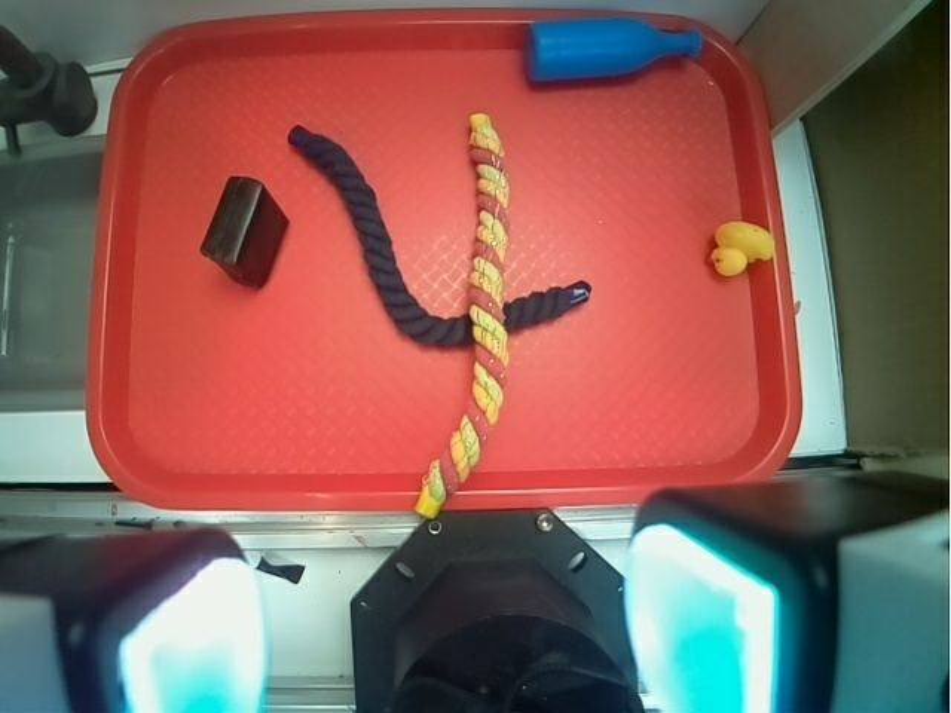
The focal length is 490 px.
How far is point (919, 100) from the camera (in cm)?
22.9
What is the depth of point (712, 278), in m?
0.300
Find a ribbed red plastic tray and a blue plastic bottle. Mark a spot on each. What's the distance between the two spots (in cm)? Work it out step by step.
Ribbed red plastic tray: pixel (299, 432), depth: about 27.9 cm
Blue plastic bottle: pixel (602, 51), depth: about 28.8 cm
Gap in the image plane: about 29.2 cm
Depth gap = 28.8 - 27.9 = 0.9 cm
Distance = sqrt(gap in the image plane^2 + depth gap^2) = sqrt(29.2^2 + 0.9^2) = 29.2 cm
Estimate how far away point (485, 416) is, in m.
0.256
